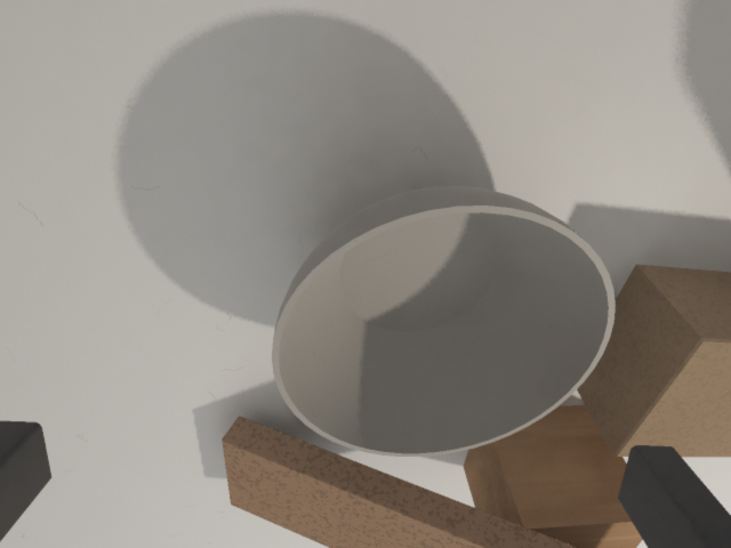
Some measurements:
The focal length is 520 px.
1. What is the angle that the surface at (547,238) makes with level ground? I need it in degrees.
63°
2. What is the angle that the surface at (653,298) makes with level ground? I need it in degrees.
90°
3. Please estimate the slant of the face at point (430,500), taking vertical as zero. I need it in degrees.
0°
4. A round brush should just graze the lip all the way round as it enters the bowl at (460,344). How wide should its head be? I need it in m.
0.097 m
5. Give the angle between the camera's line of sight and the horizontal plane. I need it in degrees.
52°
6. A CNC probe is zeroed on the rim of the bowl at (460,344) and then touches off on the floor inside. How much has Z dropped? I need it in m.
0.040 m
